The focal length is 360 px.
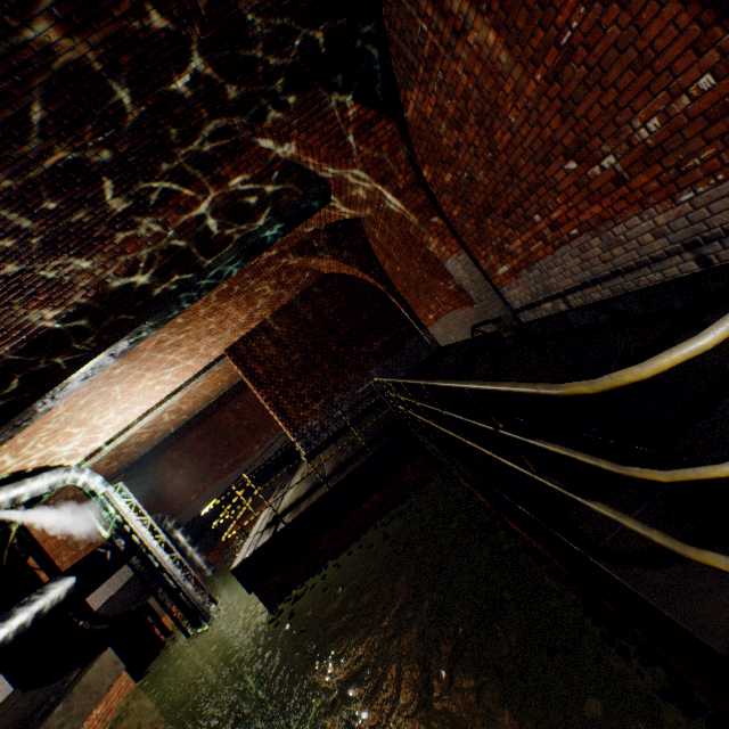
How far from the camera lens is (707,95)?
2.23 meters

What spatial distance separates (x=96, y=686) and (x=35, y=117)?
11923 millimetres

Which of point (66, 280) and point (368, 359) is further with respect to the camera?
point (368, 359)

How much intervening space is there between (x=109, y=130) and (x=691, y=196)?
4.72 m

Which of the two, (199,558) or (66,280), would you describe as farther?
(199,558)

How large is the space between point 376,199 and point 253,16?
3033mm

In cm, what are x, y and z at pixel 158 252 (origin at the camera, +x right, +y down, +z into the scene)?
(-272, -148, 482)

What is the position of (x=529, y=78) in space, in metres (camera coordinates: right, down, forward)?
(1.40, -2.44, 3.10)

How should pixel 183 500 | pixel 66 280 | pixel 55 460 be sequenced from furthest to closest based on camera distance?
pixel 183 500 > pixel 55 460 > pixel 66 280

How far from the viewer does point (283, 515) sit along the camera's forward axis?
8898 mm

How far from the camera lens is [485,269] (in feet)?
18.8

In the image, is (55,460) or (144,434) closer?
(55,460)

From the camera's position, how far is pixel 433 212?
5820 millimetres

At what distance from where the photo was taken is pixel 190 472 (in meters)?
19.8

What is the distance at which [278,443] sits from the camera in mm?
20172

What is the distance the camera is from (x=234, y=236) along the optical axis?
547 cm

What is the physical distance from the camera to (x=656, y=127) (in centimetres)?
256

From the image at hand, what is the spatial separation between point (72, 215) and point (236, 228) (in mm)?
2068

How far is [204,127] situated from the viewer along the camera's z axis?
3.82 meters

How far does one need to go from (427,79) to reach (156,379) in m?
8.74

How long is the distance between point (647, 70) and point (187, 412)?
15.9 meters

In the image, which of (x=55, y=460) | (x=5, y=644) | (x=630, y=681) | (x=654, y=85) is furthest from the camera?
(x=55, y=460)

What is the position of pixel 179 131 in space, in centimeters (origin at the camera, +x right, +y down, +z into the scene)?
(-186, -234, 367)
